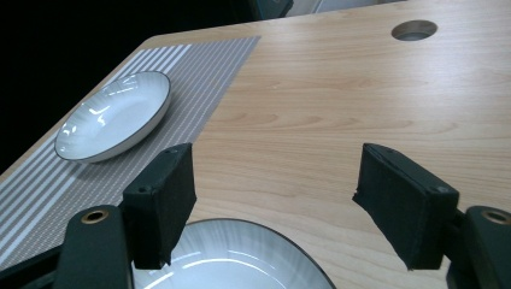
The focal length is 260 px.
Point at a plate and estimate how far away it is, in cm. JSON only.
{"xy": [113, 119], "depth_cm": 41.1}
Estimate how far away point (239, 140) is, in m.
0.29
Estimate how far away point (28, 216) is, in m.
0.32
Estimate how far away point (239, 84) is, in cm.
36.7
